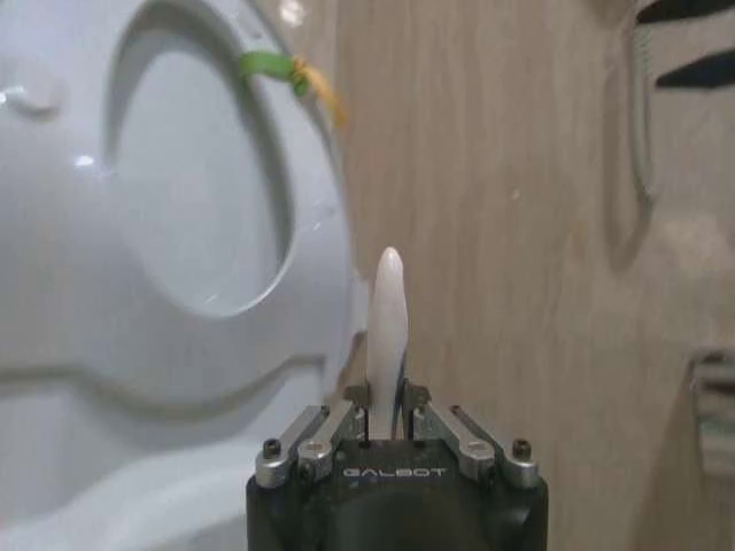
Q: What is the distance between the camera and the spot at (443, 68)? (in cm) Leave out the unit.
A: 79.8
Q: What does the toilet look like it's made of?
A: It seems to be made of glossy white ceramic and plastic.
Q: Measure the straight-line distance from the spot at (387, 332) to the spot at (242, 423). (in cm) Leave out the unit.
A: 29.2
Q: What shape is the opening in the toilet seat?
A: The opening is a rounded oval.
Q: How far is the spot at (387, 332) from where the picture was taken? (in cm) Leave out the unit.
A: 18.6
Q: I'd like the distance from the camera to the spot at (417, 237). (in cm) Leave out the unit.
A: 81.2
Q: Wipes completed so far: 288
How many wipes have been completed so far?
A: 288 wipes
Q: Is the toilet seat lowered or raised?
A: Lowered
